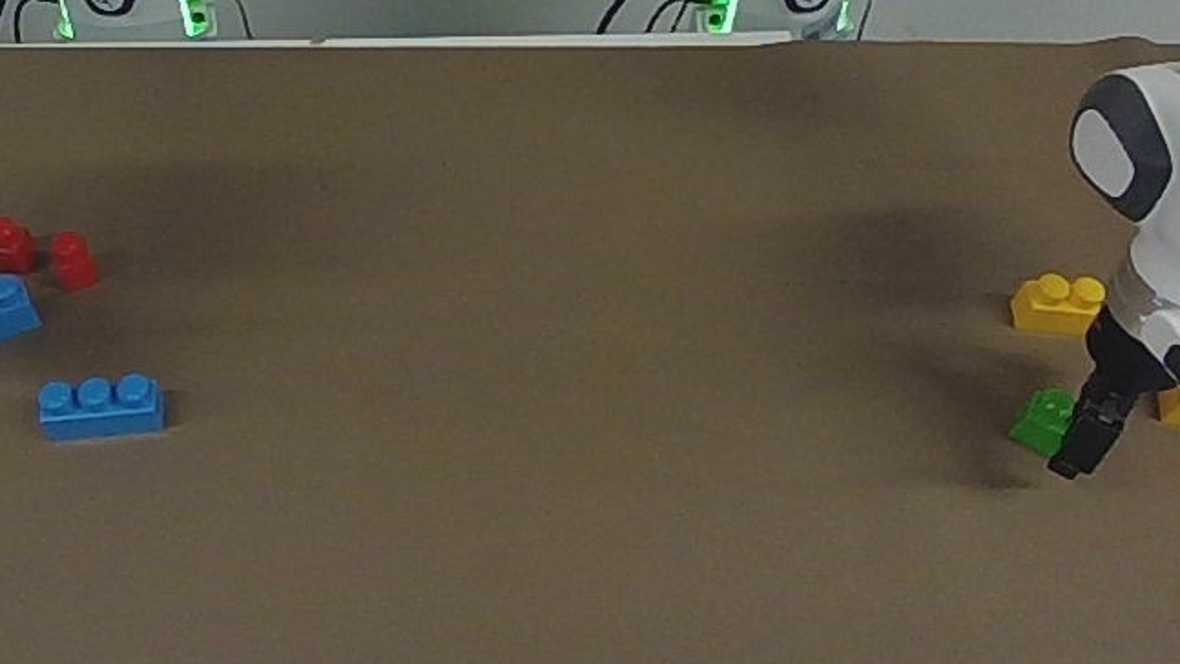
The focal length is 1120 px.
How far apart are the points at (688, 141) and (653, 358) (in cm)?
27.0
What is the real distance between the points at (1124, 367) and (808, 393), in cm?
24.9
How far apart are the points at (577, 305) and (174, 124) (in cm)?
46.5
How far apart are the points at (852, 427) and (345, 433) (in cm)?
44.1
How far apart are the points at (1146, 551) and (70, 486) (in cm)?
88.7
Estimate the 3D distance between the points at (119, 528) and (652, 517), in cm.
43.6
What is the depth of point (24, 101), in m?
1.179
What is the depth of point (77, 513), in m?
0.918
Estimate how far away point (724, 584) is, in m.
0.896
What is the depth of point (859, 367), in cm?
101.1
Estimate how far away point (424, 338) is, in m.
1.020
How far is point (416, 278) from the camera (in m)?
1.061
